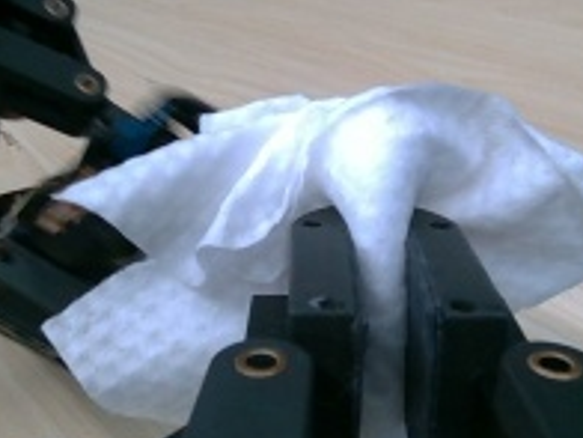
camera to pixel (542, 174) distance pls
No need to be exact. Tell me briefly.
Measured from the camera, pixel (542, 174) is 11 cm away.
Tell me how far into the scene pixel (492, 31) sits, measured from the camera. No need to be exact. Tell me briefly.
Pixel (492, 31) sits 33 cm from the camera.
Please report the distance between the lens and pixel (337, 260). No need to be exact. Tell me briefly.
The range from the camera to pixel (337, 260) is 8 cm.
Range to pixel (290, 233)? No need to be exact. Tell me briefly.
The z-distance from the camera to pixel (290, 233) is 9 cm.
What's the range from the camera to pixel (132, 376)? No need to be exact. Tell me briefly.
Pixel (132, 376) has a depth from the camera of 11 cm.
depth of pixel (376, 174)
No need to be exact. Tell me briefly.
The z-distance from the camera to pixel (376, 174) is 10 cm.
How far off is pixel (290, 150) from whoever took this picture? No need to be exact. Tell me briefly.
Pixel (290, 150) has a depth from the camera of 10 cm.
